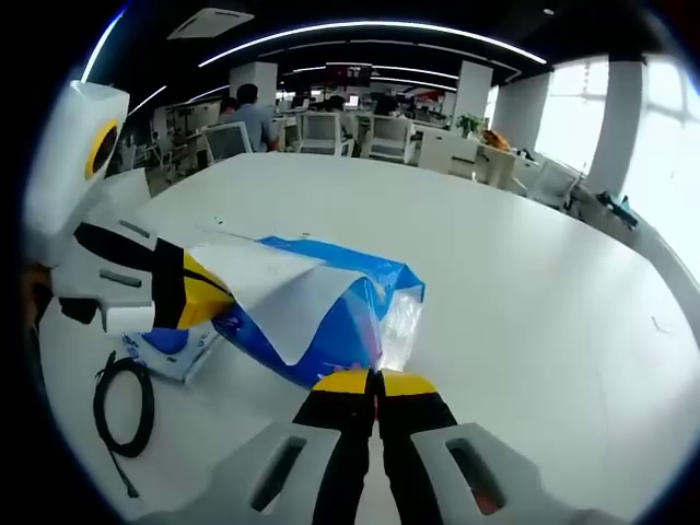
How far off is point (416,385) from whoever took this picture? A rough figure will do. about 9 cm
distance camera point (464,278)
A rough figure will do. about 32 cm
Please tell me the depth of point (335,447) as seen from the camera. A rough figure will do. about 5 cm
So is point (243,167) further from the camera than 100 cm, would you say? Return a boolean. false
